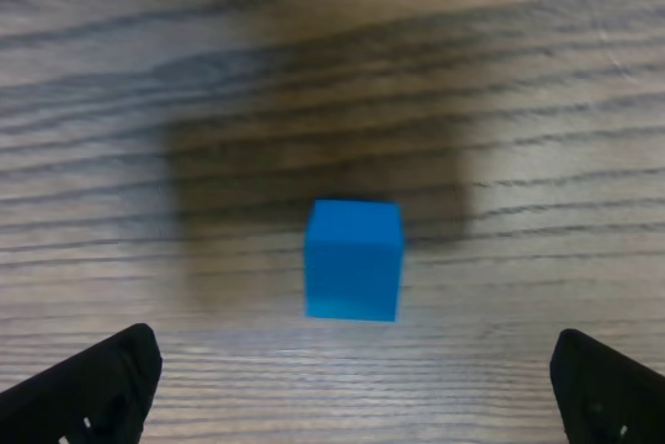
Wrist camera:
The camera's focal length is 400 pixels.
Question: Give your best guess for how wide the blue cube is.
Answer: That'd be about 2.6 centimetres.

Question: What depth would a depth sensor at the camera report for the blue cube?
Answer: Maybe 10.6 centimetres.

